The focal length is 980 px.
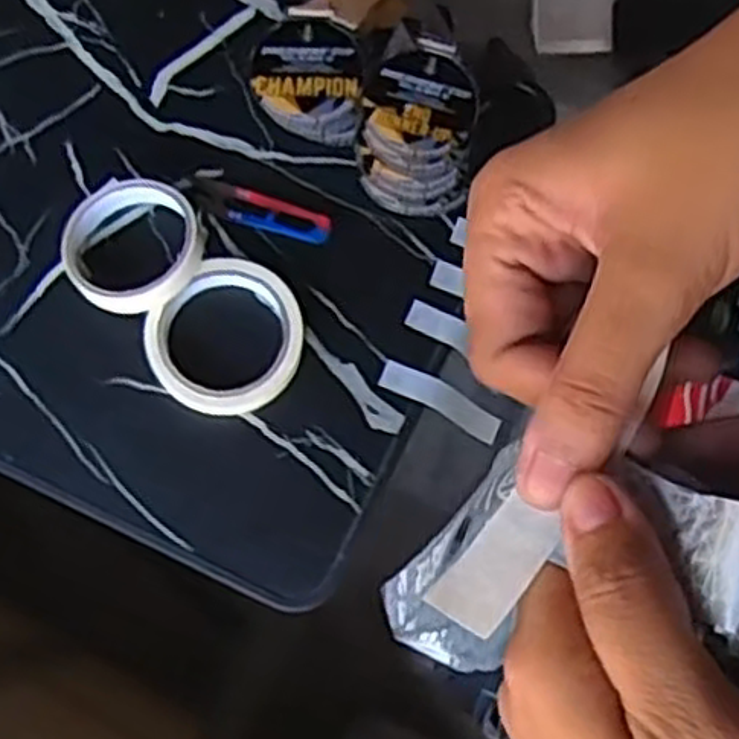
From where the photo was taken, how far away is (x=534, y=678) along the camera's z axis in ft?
0.655

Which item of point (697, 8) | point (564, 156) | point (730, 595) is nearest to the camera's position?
point (730, 595)

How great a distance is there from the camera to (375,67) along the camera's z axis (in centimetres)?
63.1

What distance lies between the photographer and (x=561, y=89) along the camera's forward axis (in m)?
1.035

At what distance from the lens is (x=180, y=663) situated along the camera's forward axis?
1.163 metres

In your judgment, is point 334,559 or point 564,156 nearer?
point 564,156

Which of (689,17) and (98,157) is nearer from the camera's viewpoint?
(98,157)

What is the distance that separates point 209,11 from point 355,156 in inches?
5.95

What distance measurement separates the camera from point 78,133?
0.655m

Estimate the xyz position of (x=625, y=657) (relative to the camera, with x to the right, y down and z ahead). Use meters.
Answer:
(0.049, 0.055, 0.187)

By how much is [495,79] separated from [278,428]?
0.923 feet

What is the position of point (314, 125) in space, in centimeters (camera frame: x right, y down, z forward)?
(-3.5, -15.7, 63.2)

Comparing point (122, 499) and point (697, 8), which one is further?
point (697, 8)

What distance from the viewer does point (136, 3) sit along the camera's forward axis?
0.682 m

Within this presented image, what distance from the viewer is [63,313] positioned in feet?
2.037

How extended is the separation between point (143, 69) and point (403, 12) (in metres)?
0.184

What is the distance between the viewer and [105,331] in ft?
2.038

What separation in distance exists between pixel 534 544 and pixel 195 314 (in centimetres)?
44.7

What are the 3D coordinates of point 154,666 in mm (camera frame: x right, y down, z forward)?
(-255, 353, 1156)

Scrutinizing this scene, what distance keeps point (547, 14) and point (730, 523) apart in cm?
96.1

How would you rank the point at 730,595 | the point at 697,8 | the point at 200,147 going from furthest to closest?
the point at 697,8, the point at 200,147, the point at 730,595

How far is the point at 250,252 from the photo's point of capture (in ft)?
2.094
